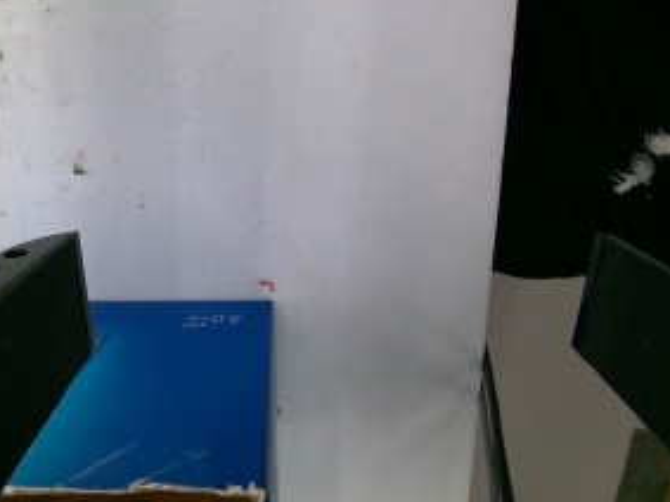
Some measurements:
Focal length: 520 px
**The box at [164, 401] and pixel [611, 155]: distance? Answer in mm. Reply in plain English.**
A string stretched from the box at [164, 401] to pixel [611, 155] would measure 338 mm.

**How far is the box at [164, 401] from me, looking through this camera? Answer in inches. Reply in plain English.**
In camera coordinates, the box at [164, 401] has a depth of 8.8 in.

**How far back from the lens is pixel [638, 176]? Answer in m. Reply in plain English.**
Relative to the camera, pixel [638, 176] sits at a depth of 0.377 m.

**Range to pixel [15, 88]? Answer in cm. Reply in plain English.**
In camera coordinates, pixel [15, 88] has a depth of 27.7 cm.

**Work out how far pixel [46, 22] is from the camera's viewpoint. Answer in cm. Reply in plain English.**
Seen from the camera, pixel [46, 22] lies at a depth of 26.9 cm.

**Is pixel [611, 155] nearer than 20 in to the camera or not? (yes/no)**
Yes.

